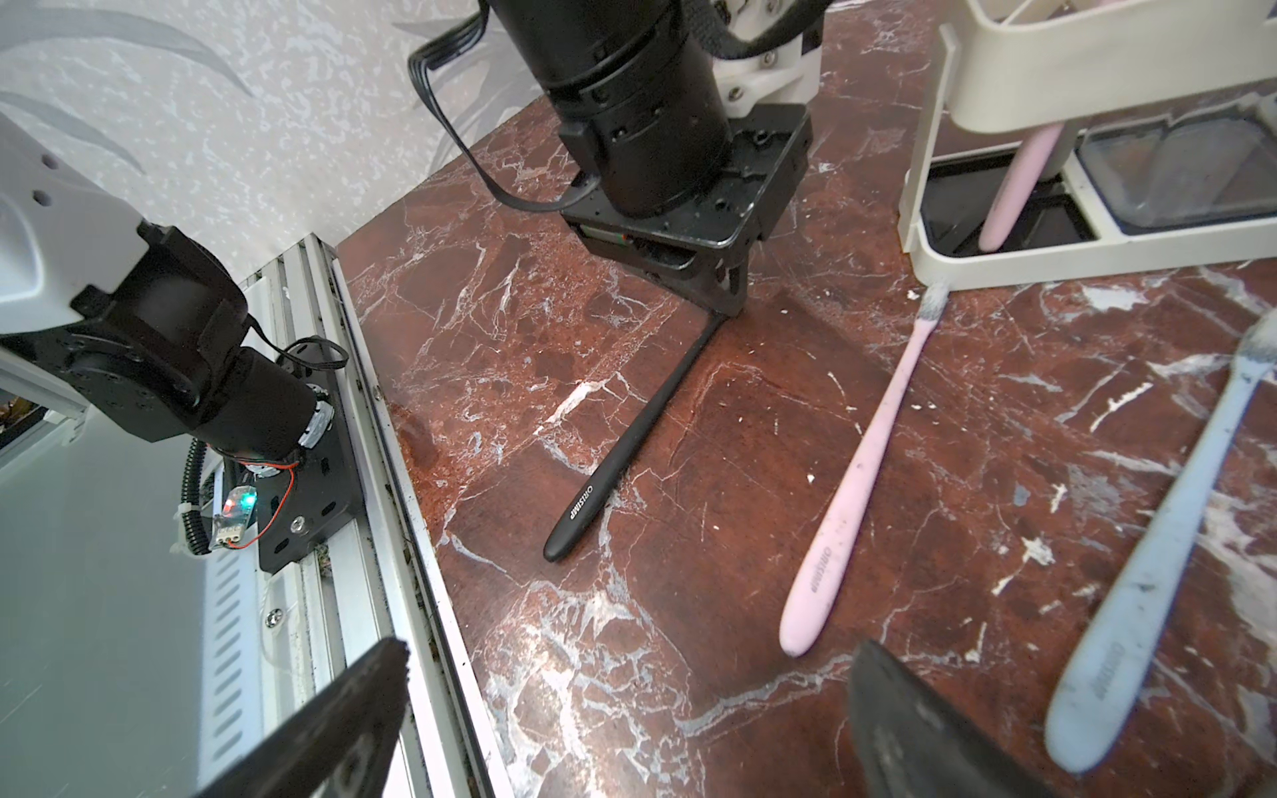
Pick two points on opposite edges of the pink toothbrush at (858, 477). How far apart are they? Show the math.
Physical span ≈ 17.8 cm
Endpoints: (788, 654), (937, 282)
Apparent span = √((937 - 788)² + (654 - 282)²) = 401 px
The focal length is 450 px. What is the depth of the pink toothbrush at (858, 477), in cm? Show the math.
Depth = focal length · physical span / apparent span = 450 · 17.8 / 401 = 20.0 cm
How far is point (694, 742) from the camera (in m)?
0.174
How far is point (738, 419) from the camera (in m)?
0.237
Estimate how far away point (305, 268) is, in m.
0.504
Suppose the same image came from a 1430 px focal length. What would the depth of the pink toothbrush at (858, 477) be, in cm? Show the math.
Depth = focal length · physical span / apparent span = 1430 · 17.8 / 401 = 63.5 cm
